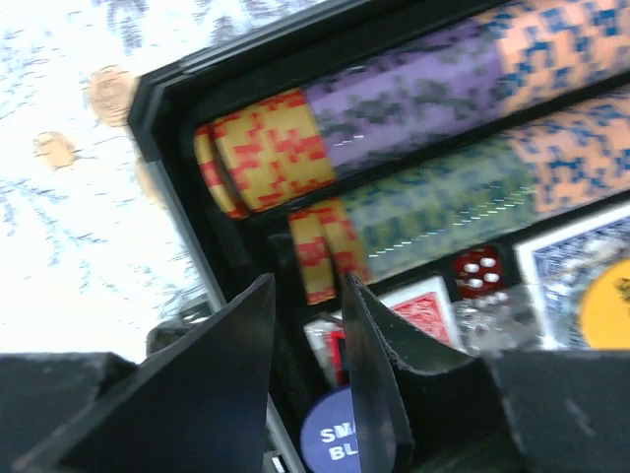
1. Which one's further back, the spot at pixel (50, 286) or the spot at pixel (388, 45)?
The spot at pixel (50, 286)
2. Which one's further back, the spot at pixel (415, 457) or the spot at pixel (469, 340)?
The spot at pixel (469, 340)
3. Which one's further back, the spot at pixel (592, 342) or the spot at pixel (173, 208)?
The spot at pixel (592, 342)
4. Estimate the distance from the camera to the spot at pixel (472, 123). (Unit: mm)
~145 millimetres
5. Kindly provide the distance between the spot at pixel (472, 123) and the spot at pixel (415, 457). (Unit: mm)
~123 millimetres
6. Calculate the distance from the spot at pixel (173, 208) to the spot at pixel (388, 45). (Unit: mm)
~96 millimetres
